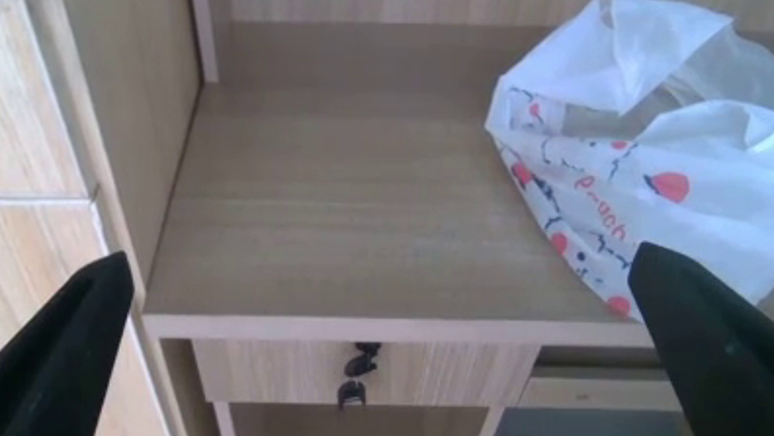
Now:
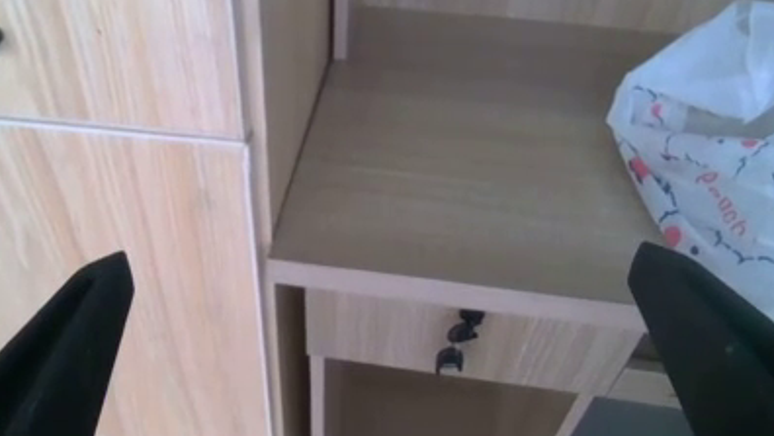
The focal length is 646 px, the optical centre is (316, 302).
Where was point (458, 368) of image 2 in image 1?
[361, 400]
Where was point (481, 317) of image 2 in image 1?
[378, 348]
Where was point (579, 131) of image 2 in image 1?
[462, 138]
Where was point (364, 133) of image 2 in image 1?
[241, 162]
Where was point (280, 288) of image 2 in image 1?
[165, 342]
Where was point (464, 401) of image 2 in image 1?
[390, 409]
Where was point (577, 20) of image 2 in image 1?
[452, 20]
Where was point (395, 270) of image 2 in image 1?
[281, 312]
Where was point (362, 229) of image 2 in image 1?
[243, 269]
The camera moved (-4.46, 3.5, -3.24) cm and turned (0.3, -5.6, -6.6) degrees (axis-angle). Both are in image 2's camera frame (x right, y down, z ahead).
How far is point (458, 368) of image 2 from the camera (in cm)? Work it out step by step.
Match in image 1: (361, 400)
Lens distortion: small
Without the rotation = (361, 400) rotated by (-0.3, 5.6, 6.6) degrees = (413, 413)
Parallax in x = 413 - 458 = -45 px
Pixels from centre = 413 - 316 = 97 px
Depth = (focal length * move right - pixels from centre * move ahead) / parallax = (646 * (-4.46) - 97 * (-3.24)) / (-45) = (-2881.16 - (-314.28)) / (-45) = -2566.88 / (-45) = 57.0 cm
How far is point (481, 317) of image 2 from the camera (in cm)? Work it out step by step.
Match in image 1: (378, 348)
Lens distortion: small
Without the rotation = (378, 348) rotated by (-0.3, 5.6, 6.6) degrees = (436, 363)
Parallax in y = 363 - 317 = 46 px
Pixels from centre = 363 - 302 = 61 px
Depth = (focal length * move down - pixels from centre * move ahead) / parallax = (646 * 3.5 - 61 * (-3.24)) / 46 = (2261 - (-197.64)) / 46 = 2458.64 / 46 = 53.4 cm
